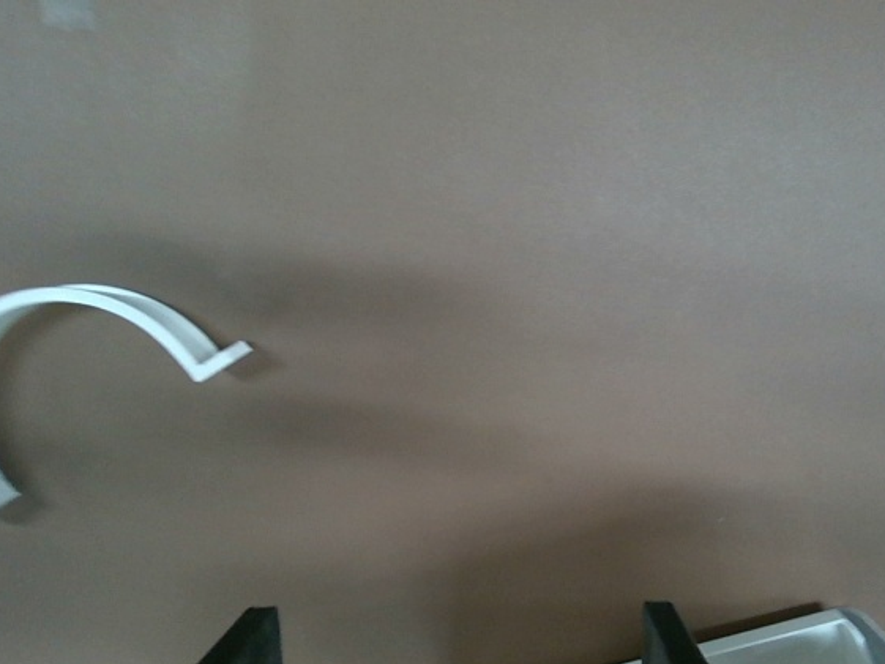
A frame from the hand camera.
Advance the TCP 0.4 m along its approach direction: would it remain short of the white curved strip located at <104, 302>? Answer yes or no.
no
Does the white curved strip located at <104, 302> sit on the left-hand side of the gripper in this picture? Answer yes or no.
yes
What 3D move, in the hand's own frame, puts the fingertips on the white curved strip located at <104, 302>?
0.201 m left, then 0.092 m up, then 0.164 m forward
